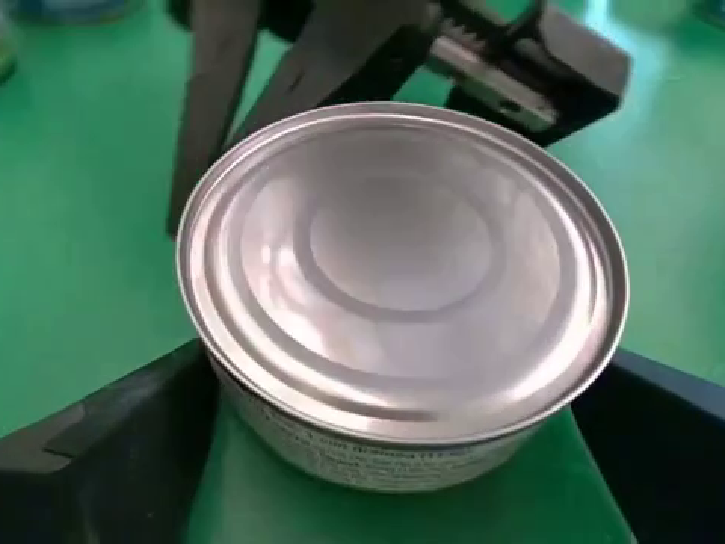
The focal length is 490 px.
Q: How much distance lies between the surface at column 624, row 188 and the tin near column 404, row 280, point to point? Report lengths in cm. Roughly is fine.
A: 13
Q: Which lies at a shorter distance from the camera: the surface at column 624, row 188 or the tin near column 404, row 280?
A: tin near column 404, row 280
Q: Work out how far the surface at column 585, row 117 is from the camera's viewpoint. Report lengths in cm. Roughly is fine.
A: 13
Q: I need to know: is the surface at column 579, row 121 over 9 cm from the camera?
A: Yes.
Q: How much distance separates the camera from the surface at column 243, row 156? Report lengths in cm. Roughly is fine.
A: 10
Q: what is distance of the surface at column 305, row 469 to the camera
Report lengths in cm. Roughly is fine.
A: 9
